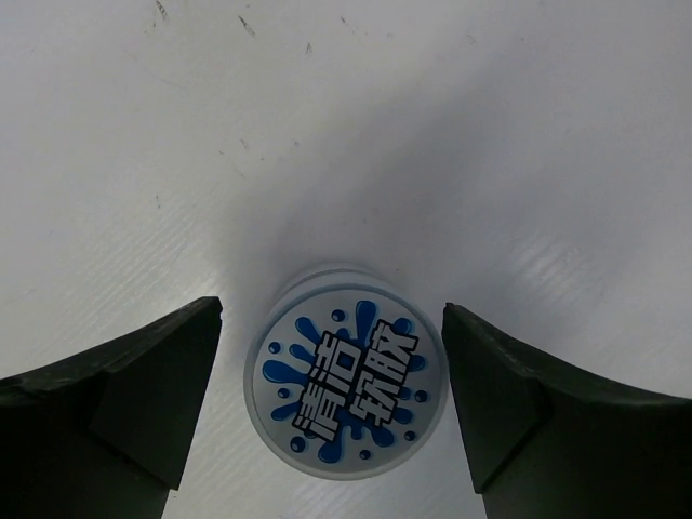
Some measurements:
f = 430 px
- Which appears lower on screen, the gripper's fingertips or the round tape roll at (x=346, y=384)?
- The round tape roll at (x=346, y=384) is lower in the camera image.
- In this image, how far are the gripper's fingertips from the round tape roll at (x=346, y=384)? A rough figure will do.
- Around 29mm, I'd say.
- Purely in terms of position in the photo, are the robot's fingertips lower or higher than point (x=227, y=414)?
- The robot's fingertips are higher in the photo.
